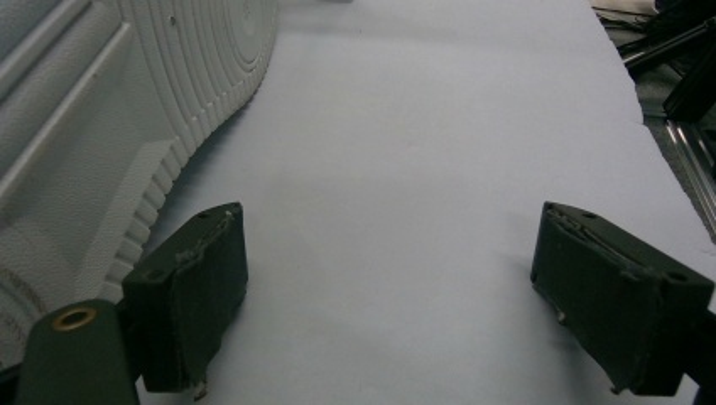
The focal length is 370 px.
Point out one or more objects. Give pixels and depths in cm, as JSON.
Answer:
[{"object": "sneaker", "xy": [127, 118], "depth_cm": 8.8}]

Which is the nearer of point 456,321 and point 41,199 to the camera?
point 41,199

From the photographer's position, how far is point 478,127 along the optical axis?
0.143 meters

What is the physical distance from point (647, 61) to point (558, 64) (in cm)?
100.9

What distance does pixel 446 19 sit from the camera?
20.1 centimetres

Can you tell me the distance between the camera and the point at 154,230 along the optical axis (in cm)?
10.2

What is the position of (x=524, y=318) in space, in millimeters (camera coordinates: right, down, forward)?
(43, 30, 95)

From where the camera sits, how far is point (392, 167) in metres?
0.130

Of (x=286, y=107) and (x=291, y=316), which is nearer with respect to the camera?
(x=291, y=316)

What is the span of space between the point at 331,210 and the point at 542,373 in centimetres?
7.2

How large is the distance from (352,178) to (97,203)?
73 millimetres

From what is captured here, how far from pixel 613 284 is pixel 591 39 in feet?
0.555

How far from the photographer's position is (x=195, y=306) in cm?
6.5

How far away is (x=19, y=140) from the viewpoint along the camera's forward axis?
63 millimetres

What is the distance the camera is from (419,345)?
0.301 feet

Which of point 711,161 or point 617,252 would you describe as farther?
point 711,161

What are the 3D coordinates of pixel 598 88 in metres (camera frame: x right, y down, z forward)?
(0.104, -0.049, 0.158)

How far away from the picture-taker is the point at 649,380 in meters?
0.061
